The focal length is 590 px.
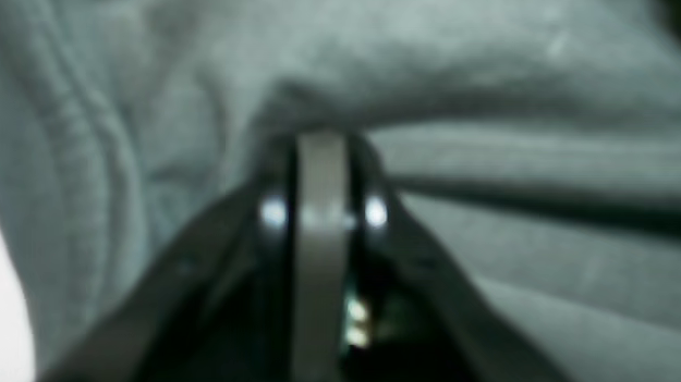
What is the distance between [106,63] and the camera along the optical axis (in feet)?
0.40

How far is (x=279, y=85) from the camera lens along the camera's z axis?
117 millimetres

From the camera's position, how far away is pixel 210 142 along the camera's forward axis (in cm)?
11.9

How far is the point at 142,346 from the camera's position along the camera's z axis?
0.225ft

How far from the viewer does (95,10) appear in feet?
0.40

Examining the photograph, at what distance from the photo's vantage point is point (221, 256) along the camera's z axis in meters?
0.09

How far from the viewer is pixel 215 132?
0.12 m
